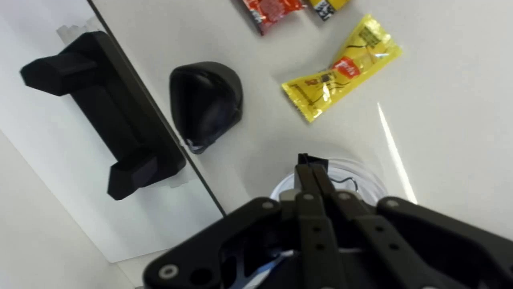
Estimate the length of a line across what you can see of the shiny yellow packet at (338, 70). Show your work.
Physical size ≈ 7.5 cm
Opposite edges: (296, 105), (385, 32)
Size in pixels = √((385 − 296)² + (105 − 32)²) = 115 px
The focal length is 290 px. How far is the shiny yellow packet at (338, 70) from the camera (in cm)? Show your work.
Depth = focal length × physical size ÷ size in pixels = 290 × 7.5 ÷ 115 = 18.9 cm
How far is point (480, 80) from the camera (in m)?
0.189
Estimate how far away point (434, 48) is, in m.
0.188
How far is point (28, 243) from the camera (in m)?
0.315
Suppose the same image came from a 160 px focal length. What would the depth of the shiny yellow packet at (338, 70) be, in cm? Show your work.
Depth = focal length × physical size ÷ size in pixels = 160 × 7.5 ÷ 115 = 10.4 cm
